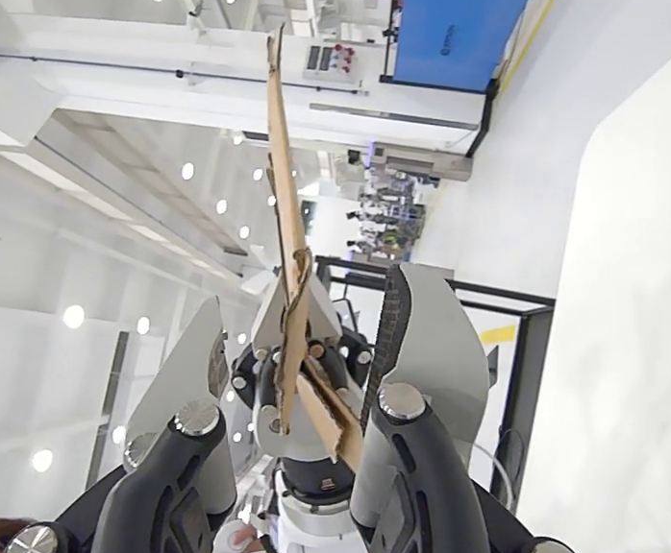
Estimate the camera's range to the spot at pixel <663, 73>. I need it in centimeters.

43.3 cm

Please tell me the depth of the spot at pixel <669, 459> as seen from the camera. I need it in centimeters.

33.0 cm

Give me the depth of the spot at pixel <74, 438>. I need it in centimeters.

401.1 cm

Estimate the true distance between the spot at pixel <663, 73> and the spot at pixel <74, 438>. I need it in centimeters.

480.4 cm

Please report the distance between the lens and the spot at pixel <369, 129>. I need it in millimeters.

3814 mm

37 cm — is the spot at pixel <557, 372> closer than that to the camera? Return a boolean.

false

